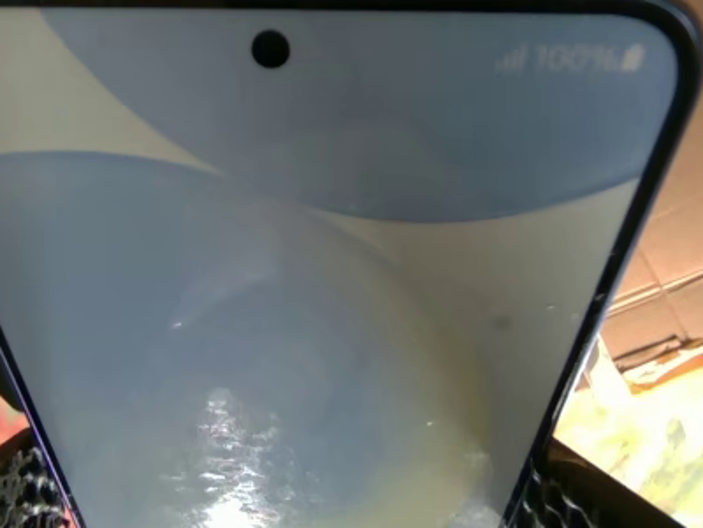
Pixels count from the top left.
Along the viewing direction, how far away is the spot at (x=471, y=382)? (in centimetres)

Estimated at 7.4 cm.

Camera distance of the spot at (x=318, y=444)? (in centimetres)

8.0 cm or so.

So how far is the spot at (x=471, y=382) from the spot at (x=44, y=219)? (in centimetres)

~5.5 cm

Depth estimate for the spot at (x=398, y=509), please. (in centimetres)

Close to 9.0 cm.

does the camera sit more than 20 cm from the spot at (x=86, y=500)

No

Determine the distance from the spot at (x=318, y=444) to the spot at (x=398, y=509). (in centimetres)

Roughly 2.0 cm in a straight line.

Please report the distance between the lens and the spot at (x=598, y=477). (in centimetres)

I'd say 7.8 cm.

